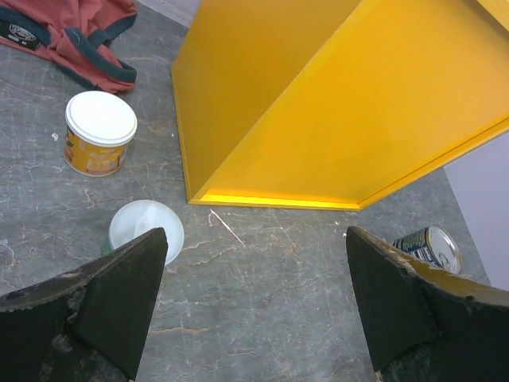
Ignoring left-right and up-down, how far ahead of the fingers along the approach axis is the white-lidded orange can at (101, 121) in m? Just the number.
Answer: 0.172
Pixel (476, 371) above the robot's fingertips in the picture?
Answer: no
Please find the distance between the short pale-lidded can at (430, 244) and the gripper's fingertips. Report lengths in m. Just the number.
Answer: 0.425
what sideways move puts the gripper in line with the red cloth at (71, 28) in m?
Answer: 0.211 left
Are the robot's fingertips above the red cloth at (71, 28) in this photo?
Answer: no
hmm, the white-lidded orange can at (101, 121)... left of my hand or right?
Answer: left
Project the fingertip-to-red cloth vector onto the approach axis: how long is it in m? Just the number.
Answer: 0.290
